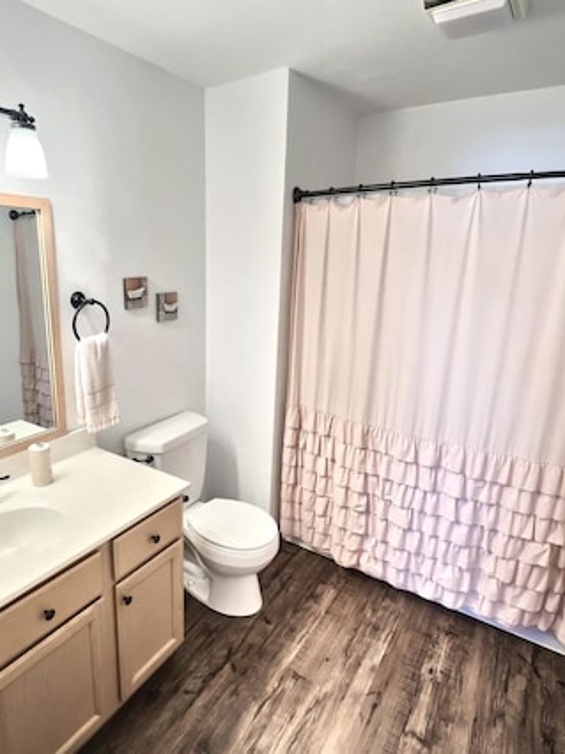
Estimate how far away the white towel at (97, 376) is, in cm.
173.9
